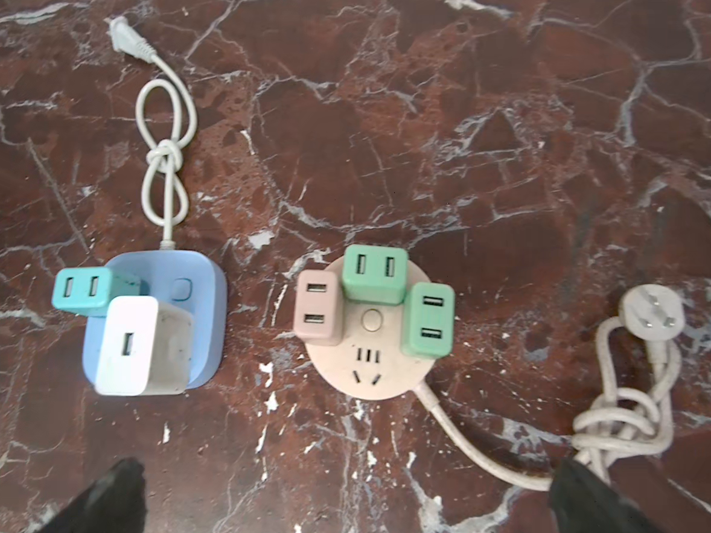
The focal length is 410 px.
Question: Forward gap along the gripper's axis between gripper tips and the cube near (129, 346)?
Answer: 0.133 m

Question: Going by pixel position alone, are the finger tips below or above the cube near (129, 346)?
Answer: below

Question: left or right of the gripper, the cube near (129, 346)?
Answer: left

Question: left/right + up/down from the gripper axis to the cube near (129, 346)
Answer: 0.126 m left, then 0.074 m down

